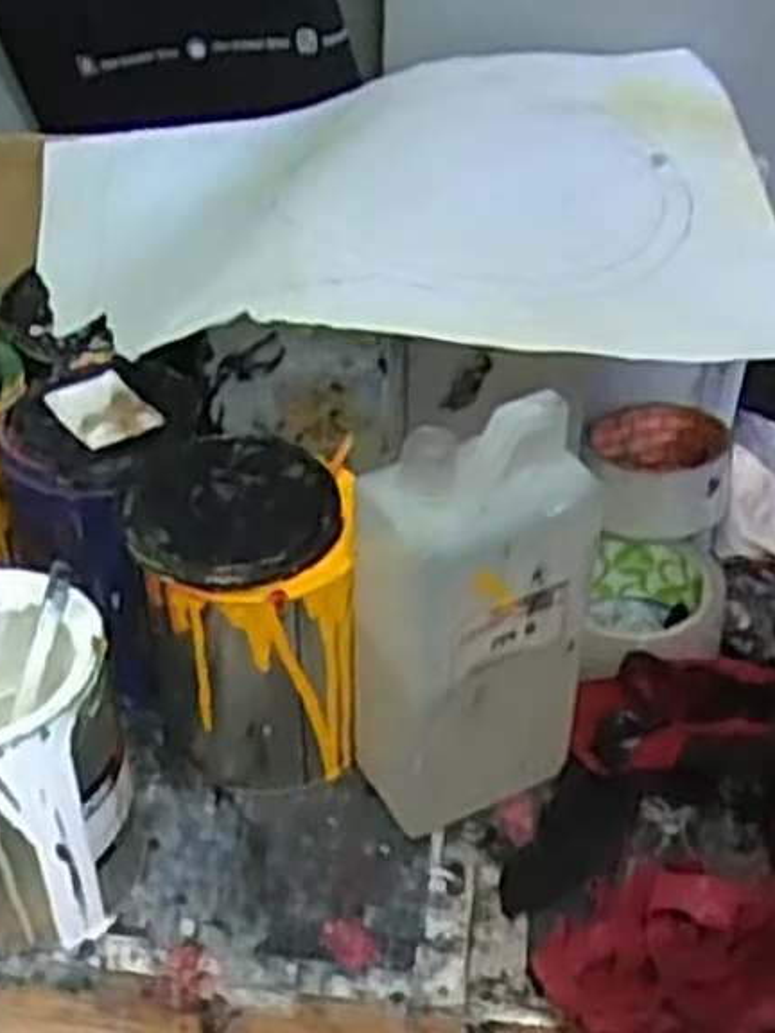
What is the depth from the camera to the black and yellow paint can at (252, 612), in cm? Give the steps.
Edges: (239, 435), (236, 789)
Physical span parallel to the image plane ≈ 17.7 cm
Apparent span = √((239 - 236)² + (789 - 435)²) = 354 px
Focal length ≈ 1330 px
Depth = focal length × physical span / apparent span = 1330 × 17.7 / 354 = 66.5 cm
